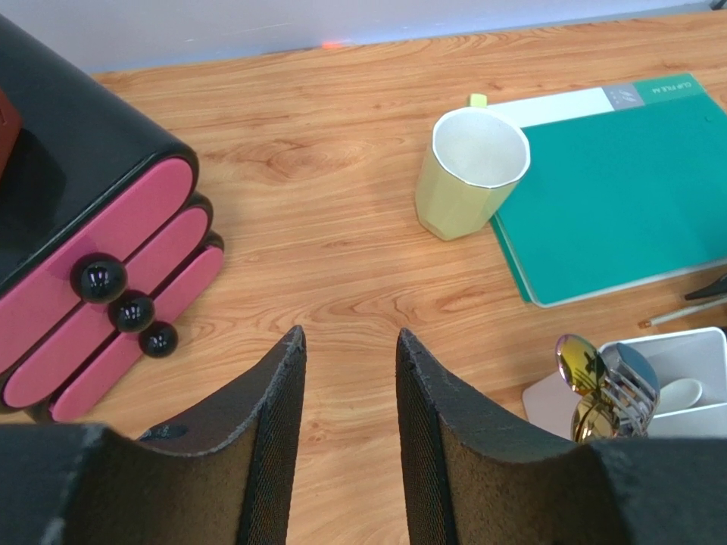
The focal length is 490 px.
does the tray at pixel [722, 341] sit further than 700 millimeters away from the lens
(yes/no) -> No
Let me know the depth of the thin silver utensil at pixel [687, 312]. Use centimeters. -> 48.8
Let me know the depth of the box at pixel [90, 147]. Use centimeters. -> 28.3
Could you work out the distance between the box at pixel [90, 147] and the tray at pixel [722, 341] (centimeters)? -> 42.4
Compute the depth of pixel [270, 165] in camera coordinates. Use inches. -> 20.2
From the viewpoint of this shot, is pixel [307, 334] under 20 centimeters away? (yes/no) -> No
